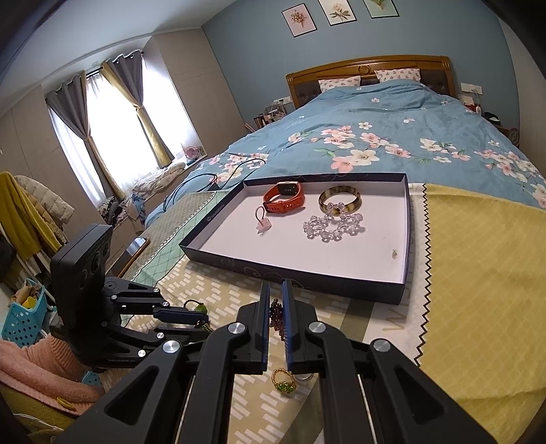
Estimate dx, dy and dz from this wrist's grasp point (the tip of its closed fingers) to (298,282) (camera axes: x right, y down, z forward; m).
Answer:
(0.023, 0.008, 0.071)

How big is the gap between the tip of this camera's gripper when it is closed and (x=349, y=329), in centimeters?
8.0

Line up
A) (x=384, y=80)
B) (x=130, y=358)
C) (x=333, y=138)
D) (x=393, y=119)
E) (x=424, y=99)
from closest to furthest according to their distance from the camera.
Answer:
(x=130, y=358) → (x=333, y=138) → (x=393, y=119) → (x=424, y=99) → (x=384, y=80)

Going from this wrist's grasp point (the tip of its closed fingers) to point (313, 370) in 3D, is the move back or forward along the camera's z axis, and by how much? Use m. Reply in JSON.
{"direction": "back", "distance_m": 0.062}

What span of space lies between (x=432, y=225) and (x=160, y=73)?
297.2 centimetres

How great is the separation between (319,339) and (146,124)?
2832 mm

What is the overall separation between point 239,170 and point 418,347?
2.984 ft

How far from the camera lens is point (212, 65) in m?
2.084

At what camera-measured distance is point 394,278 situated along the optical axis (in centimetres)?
17.4

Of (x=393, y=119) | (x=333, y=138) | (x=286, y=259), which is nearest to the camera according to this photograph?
(x=286, y=259)

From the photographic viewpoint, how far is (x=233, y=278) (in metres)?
0.252

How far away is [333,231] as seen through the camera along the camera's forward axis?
253 mm

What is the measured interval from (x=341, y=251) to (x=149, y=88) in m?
2.972

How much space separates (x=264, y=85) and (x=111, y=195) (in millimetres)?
2273

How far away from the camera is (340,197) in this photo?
0.303 metres

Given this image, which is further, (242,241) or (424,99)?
(424,99)

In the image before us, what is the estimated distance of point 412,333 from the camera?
5.10 inches

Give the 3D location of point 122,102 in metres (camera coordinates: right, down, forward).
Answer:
(-1.833, -1.618, 1.633)

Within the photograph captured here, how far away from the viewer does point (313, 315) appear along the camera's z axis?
0.091 meters

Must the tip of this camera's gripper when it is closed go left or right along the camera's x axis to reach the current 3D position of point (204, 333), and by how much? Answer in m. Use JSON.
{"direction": "left", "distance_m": 0.069}

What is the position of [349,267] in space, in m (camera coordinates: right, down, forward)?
(0.077, 0.032, 0.205)

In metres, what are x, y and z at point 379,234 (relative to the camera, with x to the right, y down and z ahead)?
(0.123, -0.003, 0.222)

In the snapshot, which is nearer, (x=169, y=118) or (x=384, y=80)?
(x=384, y=80)

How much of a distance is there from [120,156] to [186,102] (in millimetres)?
1009

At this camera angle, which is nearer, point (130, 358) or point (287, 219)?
point (130, 358)

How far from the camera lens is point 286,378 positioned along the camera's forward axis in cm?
14.1

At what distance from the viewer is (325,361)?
63 millimetres
